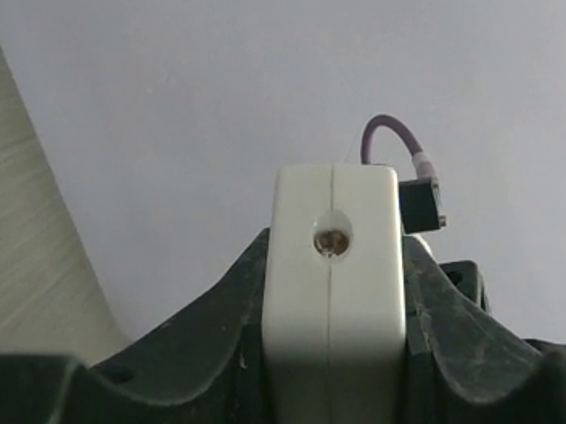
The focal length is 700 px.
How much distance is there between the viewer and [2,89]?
2.518 feet

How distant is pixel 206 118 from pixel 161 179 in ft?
0.30

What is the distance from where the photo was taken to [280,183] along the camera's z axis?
0.11 m

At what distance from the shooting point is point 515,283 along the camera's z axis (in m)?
0.87

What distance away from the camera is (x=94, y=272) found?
33.74 inches

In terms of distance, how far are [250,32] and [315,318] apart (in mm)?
743

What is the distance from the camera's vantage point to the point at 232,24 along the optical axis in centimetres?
79.8

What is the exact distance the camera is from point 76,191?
0.86 metres

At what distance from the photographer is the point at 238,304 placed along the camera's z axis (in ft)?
0.33

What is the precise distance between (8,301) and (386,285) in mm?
634

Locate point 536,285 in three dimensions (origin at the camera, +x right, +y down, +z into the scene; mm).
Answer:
(324, 93, 868)

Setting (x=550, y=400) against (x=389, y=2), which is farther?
(x=389, y=2)

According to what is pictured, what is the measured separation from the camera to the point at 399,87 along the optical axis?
2.651 feet

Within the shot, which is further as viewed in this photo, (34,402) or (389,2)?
(389,2)

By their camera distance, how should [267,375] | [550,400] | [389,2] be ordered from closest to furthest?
[550,400]
[267,375]
[389,2]

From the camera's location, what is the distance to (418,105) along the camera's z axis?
812 millimetres

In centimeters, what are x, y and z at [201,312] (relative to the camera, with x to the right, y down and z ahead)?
(-1.1, 1.4, 9.8)

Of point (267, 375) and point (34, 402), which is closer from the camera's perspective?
point (34, 402)

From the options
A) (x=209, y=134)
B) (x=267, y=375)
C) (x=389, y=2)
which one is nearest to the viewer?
(x=267, y=375)

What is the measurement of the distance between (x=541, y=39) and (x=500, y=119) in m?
0.11

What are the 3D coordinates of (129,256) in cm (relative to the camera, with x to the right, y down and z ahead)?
(-18.5, 5.2, 87.8)

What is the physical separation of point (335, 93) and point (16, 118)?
0.35 m

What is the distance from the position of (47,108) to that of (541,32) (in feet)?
1.92
